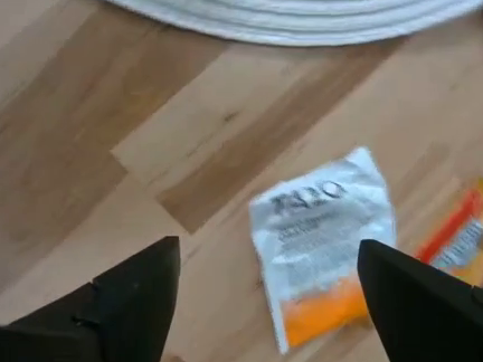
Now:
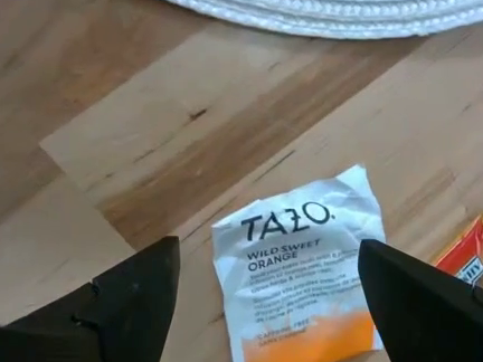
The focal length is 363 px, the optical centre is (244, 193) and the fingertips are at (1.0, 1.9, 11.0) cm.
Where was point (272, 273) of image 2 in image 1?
[299, 242]
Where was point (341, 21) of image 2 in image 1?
[337, 31]
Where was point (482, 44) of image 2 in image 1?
[457, 36]
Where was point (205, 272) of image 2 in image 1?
[245, 244]
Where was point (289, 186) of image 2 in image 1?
[306, 168]
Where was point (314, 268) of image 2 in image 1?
[334, 236]
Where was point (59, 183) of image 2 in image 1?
[127, 182]
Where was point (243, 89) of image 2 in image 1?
[263, 94]
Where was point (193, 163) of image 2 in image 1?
[229, 157]
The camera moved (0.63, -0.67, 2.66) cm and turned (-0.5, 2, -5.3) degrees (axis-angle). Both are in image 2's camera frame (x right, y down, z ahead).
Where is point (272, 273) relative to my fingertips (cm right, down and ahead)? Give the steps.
Match in image 1: (299, 242)
Lens distortion: small
Without the rotation = (299, 242) rotated by (0.5, -2, 5.3) degrees = (281, 243)
Parallax in y = 243 − 273 = -30 px
Pixels from centre = 243 − 193 = 50 px
Depth = (focal length × move down − pixels from centre × move ahead) / parallax = (363 × (-0.67) − 50 × 2.66) / (-30) = (-243.21 − 133) / (-30) = -376.21 / (-30) = 12.5 cm
Right of the camera = (x − centre x) × depth / focal length = (272 − 244) × 12.5 / 363 = 1.0 cm
Down from the camera = (y − centre y) × depth / focal length = (273 − 193) × 12.5 / 363 = 2.8 cm
From the fingertips = (right, down, depth) − fingertips = (1.0, 2.8, 12.5) − (1.0, 1.9, 11.0) = (0.0, 0.9, 1.5) cm
Is that point where the fingertips would close? maybe
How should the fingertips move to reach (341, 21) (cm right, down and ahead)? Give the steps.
Match in image 1: (337, 31)
Lens distortion: small
Without the rotation = (337, 31) rotated by (0.5, -2, 5.3) degrees = (339, 37)
Parallax in y = 37 − 21 = 16 px
Pixels from centre = 37 − 193 = -156 px
Depth = (focal length × move down − pixels from centre × move ahead) / parallax = (363 × (-0.67) − (-156) × 2.66) / 16 = (-243.21 − (-414.96)) / 16 = 171.75 / 16 = 10.7 cm
Right of the camera = (x − centre x) × depth / focal length = (341 − 244) × 10.7 / 363 = 2.9 cm
Down from the camera = (y − centre y) × depth / focal length = (21 − 193) × 10.7 / 363 = -5.1 cm
From the fingertips = (right, down, depth) − fingertips = (2.9, -5.1, 10.7) − (1.0, 1.9, 11.0) = (1.9, -7.0, -0.3) cm
Is that point where the fingertips would close? no
